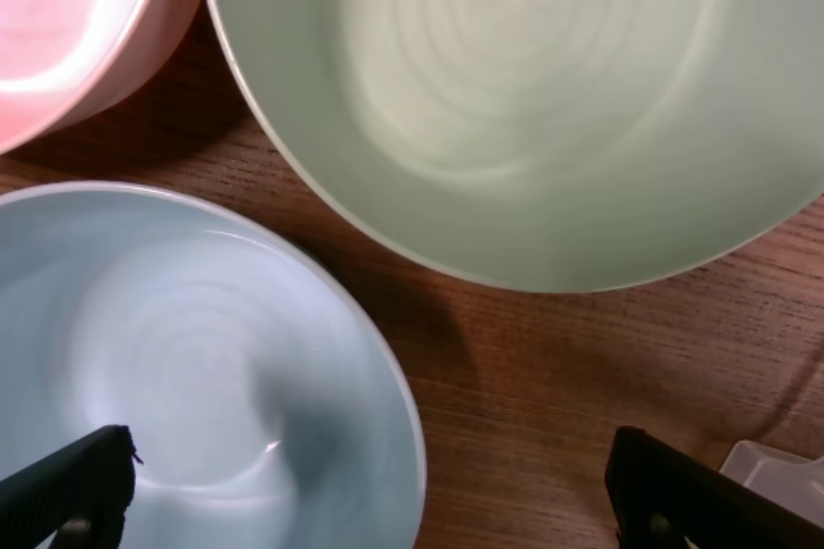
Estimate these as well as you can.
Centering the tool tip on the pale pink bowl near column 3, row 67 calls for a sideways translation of 9 cm left.
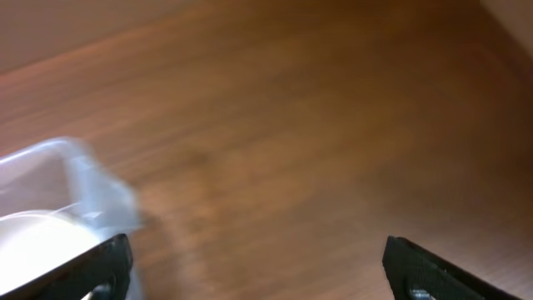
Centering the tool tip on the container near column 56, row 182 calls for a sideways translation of 24 cm left.
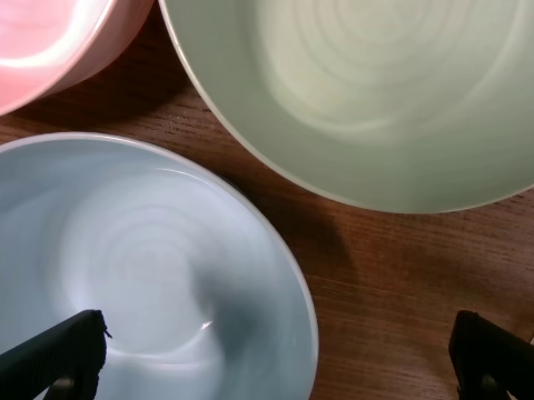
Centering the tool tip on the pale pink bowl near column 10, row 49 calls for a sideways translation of 9 cm left.
